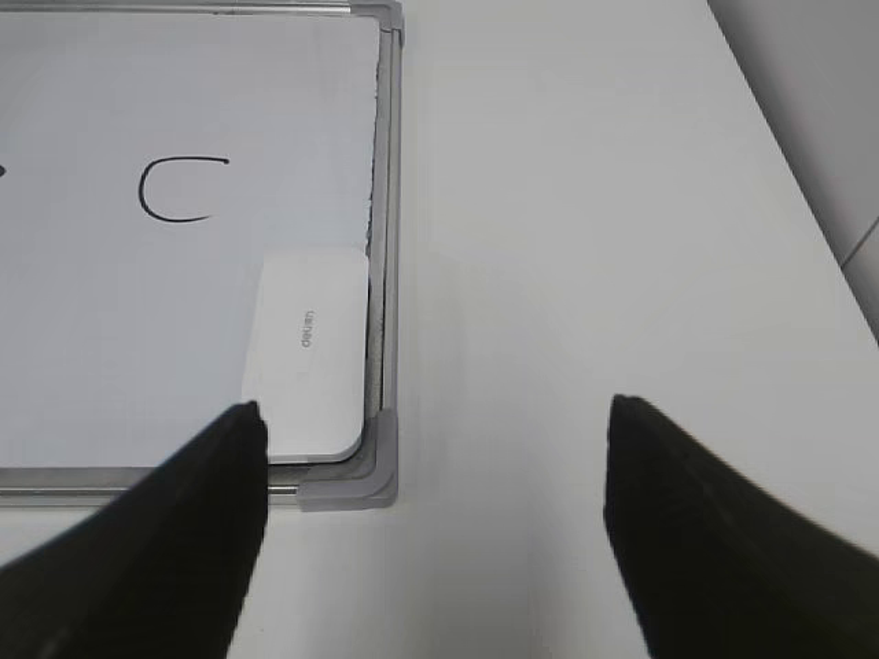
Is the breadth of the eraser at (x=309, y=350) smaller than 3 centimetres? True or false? False
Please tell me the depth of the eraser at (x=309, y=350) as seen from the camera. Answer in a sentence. The range from the camera to the eraser at (x=309, y=350) is 35.1 centimetres.
